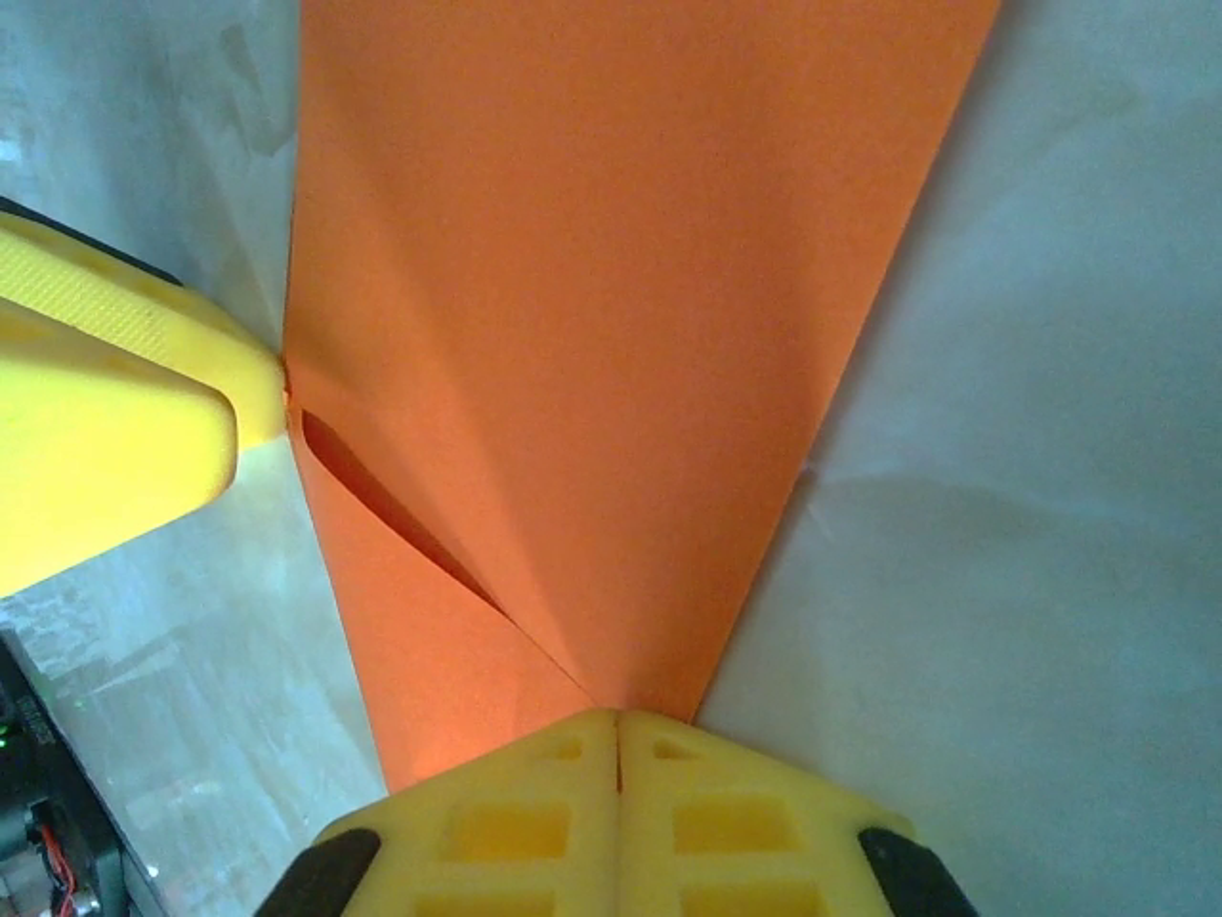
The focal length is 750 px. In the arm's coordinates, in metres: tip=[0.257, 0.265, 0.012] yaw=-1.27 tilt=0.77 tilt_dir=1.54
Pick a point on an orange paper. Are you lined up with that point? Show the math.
Orange paper: at (596, 230)
Spot straight below the gripper: (627, 743)
Offset right in the image ≈ -0.003 m
Offset up in the image ≈ 0.062 m
Image right, in the arm's axes = (cos(yaw), sin(yaw)) = (cos(-1.27), sin(-1.27)) = (0.296, -0.955)
Image up, in the arm's axes = (-sin(yaw), cos(yaw)) = (0.955, 0.296)
Move = offset right × image right + offset up × image up = -0.003 × (0.296, -0.955) + 0.062 × (0.955, 0.296) = (0.058, 0.021) m
New position = tip + move = (0.257, 0.265) + (0.058, 0.021) = (0.315, 0.286) m
Distance to move = √(0.058² + 0.021²) = 0.062 m
Lined up (within 0.02 m)? 0.062 ≥ 0.02, so no
